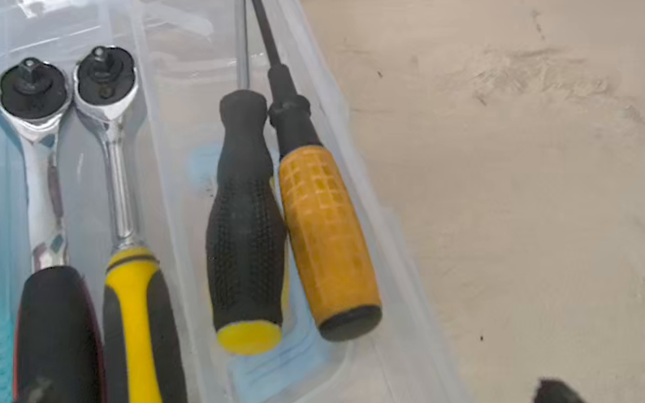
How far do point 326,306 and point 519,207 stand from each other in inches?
7.21

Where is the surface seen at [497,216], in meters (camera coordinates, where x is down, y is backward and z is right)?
(0.005, -0.304, 0.093)

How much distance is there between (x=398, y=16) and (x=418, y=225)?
14.5cm

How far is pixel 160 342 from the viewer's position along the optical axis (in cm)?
16.1

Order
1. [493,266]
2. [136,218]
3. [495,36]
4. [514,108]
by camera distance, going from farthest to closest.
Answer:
[495,36]
[514,108]
[493,266]
[136,218]

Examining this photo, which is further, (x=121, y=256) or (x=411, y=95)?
(x=411, y=95)

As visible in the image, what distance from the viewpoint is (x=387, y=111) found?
13.18 inches

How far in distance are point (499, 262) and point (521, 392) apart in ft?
0.186

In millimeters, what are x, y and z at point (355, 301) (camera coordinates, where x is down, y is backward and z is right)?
(24, -158, 9)

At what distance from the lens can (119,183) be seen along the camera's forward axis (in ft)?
0.602

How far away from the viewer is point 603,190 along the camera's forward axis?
0.307 metres

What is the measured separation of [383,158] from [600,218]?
11.7 centimetres

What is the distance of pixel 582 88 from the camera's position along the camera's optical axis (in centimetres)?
33.6

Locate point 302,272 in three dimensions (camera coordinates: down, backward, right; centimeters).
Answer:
(1.8, -16.4, -0.6)

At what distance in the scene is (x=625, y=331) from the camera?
0.278 meters

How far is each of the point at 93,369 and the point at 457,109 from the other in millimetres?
246

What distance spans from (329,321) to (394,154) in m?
0.178

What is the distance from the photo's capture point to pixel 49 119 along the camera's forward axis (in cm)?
19.1

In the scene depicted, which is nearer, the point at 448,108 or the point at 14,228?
the point at 14,228

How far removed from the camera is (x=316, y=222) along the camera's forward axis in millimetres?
166

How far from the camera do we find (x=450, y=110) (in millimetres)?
333

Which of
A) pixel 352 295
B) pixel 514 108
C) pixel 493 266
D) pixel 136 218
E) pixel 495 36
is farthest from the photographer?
pixel 495 36

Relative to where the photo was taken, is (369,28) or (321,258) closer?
(321,258)
